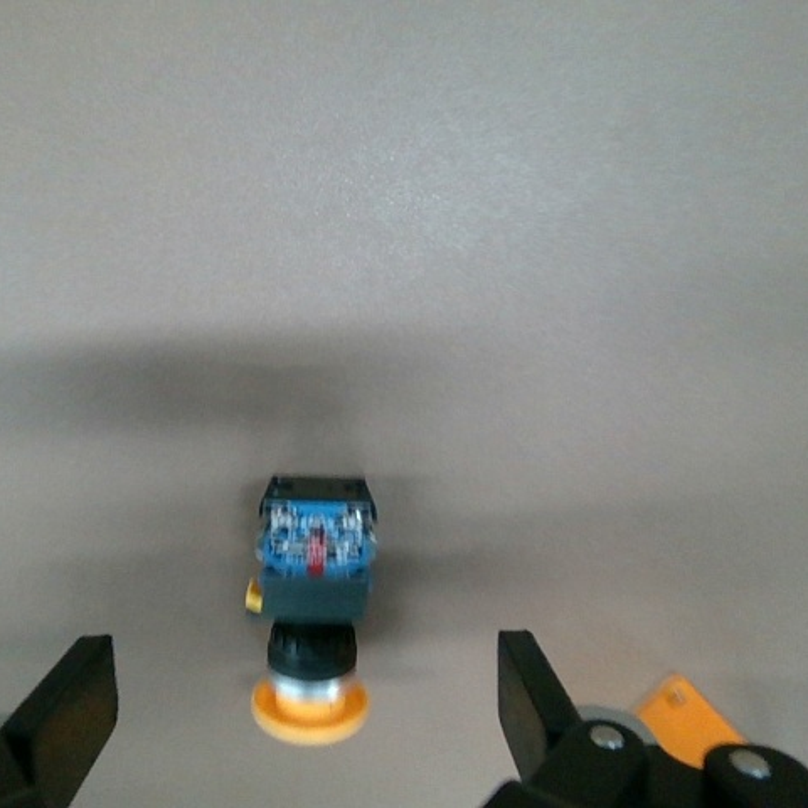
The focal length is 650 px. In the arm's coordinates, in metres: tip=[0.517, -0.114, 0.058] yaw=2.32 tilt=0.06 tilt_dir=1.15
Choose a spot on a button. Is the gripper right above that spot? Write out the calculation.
Button: pixel (313, 579)
Going straight down, the gripper lands at: (309, 580)
Offset right in the image ~ 0.001 m
Offset up in the image ~ 0.000 m
Image right, in the arm's axes = (cos(yaw), sin(yaw)) = (cos(2.32), sin(2.32)) = (-0.681, 0.732)
Image up, in the arm's axes = (-sin(yaw), cos(yaw)) = (-0.732, -0.681)
Move = offset right * image right + offset up * image up = 0.001 * (-0.681, 0.732) + 0.000 * (-0.732, -0.681) = (-0.001, 0.001) m
Goal = tip + move = (0.517, -0.114) + (-0.001, 0.001) = (0.516, -0.113) m
Length of the move = sqrt((-0.001)**2 + 0.001**2) = 0.001 m
Lined up (within 0.02 m)? 0.001 < 0.02, so yes
